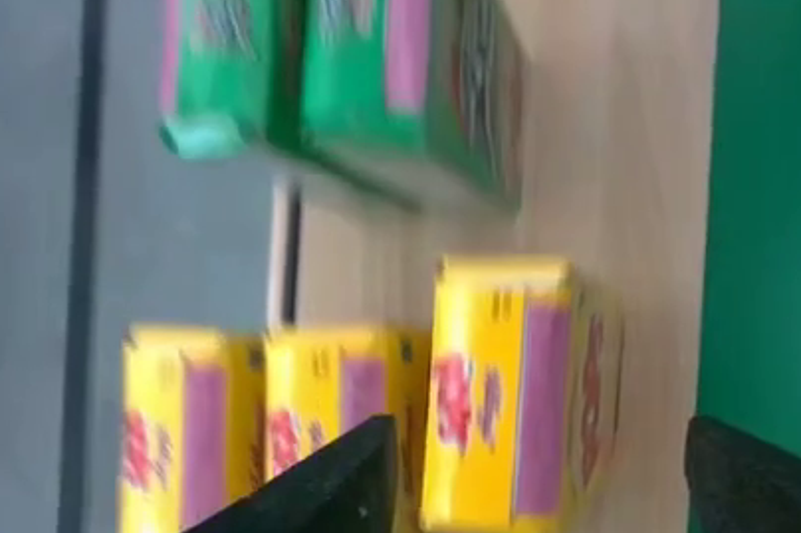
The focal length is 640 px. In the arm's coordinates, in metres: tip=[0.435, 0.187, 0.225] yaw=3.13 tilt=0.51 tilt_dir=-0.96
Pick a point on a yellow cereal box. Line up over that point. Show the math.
Yellow cereal box: at (530, 333)
Spot straight below the gripper: (639, 398)
Offset right in the image ≈ -0.015 m
Offset up in the image ≈ 0.021 m
Image right, in the arm's axes = (cos(yaw), sin(yaw)) = (cos(3.13), sin(3.13)) = (-1.000, 0.012)
Image up, in the arm's axes = (-sin(yaw), cos(yaw)) = (-0.012, -1.000)
Move = offset right × image right + offset up × image up = -0.015 × (-1.000, 0.012) + 0.021 × (-0.012, -1.000) = (0.015, -0.021) m
Goal = tip + move = (0.435, 0.187) + (0.015, -0.021) = (0.450, 0.166) m
Length of the move = √(0.015² + (-0.021)²) = 0.026 m
Lined up to begin with (within 0.02 m)? 0.026 ≥ 0.02, so no
